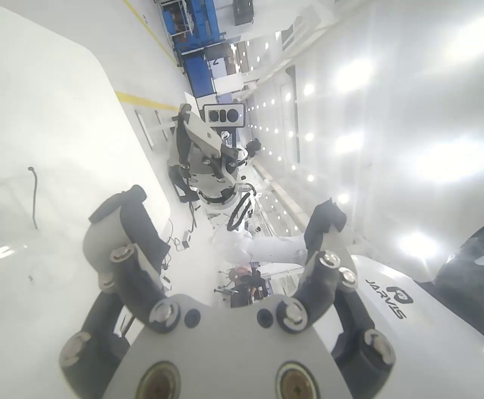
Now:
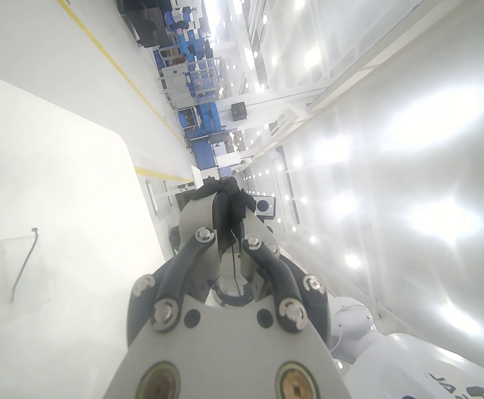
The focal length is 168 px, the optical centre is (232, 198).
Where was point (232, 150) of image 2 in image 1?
[233, 71]
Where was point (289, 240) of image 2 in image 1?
[286, 178]
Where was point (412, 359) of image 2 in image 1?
[359, 271]
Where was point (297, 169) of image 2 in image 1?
[307, 99]
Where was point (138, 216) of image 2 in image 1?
[132, 153]
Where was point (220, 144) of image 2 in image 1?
[218, 61]
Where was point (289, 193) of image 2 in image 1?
[293, 129]
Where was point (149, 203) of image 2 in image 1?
[143, 137]
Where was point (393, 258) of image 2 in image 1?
[382, 196]
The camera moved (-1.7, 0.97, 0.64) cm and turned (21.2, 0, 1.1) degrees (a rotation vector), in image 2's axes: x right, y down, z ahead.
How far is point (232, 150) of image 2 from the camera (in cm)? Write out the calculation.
In image 1: (233, 71)
Lens distortion: small
Without the rotation = (233, 71) rotated by (-21.2, 0, -1.1) degrees = (231, 150)
Disparity in x = 231 − 232 = -1 px, too small to triangulate
Depth by eye ≈ 701.3 cm
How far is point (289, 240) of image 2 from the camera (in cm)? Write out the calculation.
In image 1: (286, 178)
Lens distortion: small
Without the rotation = (286, 178) rotated by (-21.2, 0, -1.1) degrees = (288, 240)
Disparity in x = 288 − 289 = -1 px, too small to triangulate
Depth by eye ≈ 689.3 cm
